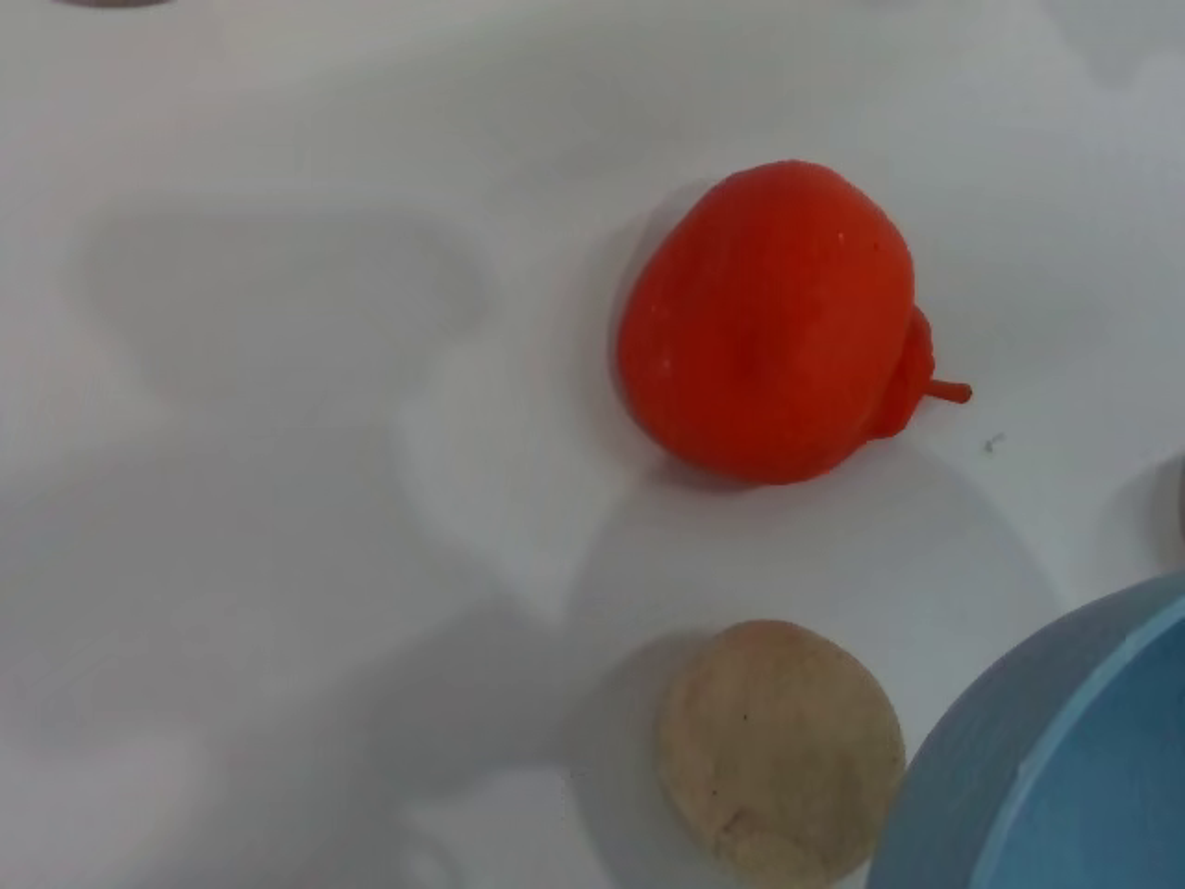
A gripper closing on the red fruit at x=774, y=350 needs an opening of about 0.08 metres.
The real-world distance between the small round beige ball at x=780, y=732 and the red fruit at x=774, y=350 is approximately 0.09 metres.
